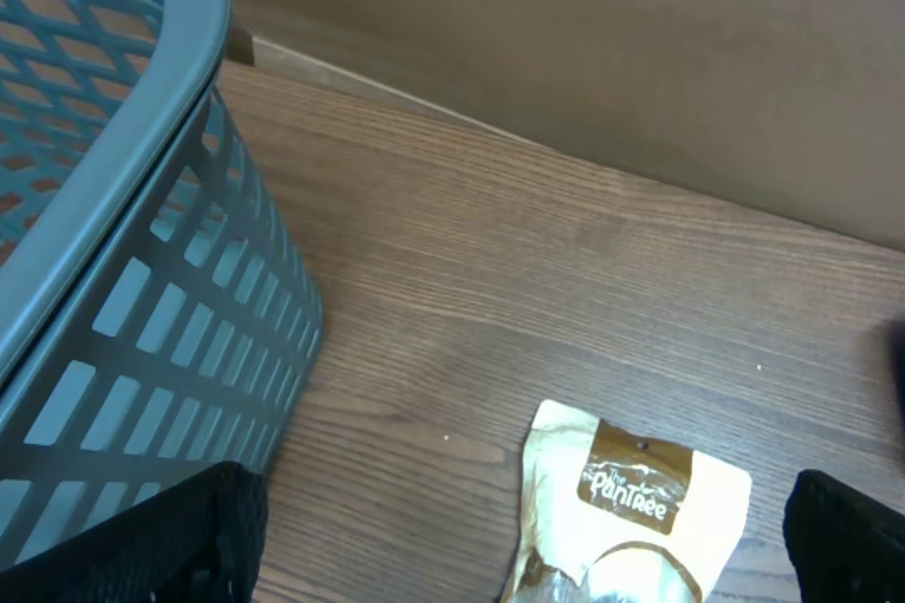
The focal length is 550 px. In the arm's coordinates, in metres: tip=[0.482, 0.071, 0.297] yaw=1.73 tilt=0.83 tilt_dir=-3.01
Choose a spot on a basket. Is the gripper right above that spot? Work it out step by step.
Basket: at (151, 298)
Spot straight below the gripper: (503, 512)
Gap right in the picture ~ -0.123 m
Gap up in the picture ~ 0.066 m
Picture right, in the arm's axes = (cos(yaw), sin(yaw)) = (cos(1.73), sin(1.73)) = (-0.159, 0.987)
Picture up, in the arm's axes = (-sin(yaw), cos(yaw)) = (-0.987, -0.159)
Move = gap right * picture right + gap up * picture up = -0.123 * (-0.159, 0.987) + 0.066 * (-0.987, -0.159) = (-0.046, -0.132) m
Target = tip + move = (0.482, 0.071) + (-0.046, -0.132) = (0.436, -0.061) m
Distance to move = sqrt((-0.046)**2 + (-0.132)**2) = 0.140 m
Lined up (within 0.02 m)? 0.140 >= 0.02, so no
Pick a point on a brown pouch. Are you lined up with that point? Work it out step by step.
Brown pouch: at (636, 503)
Spot straight below the gripper: (503, 512)
Gap right in the picture ~ 0.087 m
Gap up in the picture ~ 0.006 m
Picture right, in the arm's axes = (cos(yaw), sin(yaw)) = (cos(1.73), sin(1.73)) = (-0.159, 0.987)
Picture up, in the arm's axes = (-sin(yaw), cos(yaw)) = (-0.987, -0.159)
Move = gap right * picture right + gap up * picture up = 0.087 * (-0.159, 0.987) + 0.006 * (-0.987, -0.159) = (-0.020, 0.085) m
Target = tip + move = (0.482, 0.071) + (-0.020, 0.085) = (0.462, 0.156) m
Distance to move = sqrt((-0.020)**2 + 0.085**2) = 0.087 m
Lined up (within 0.02 m)? 0.087 >= 0.02, so no
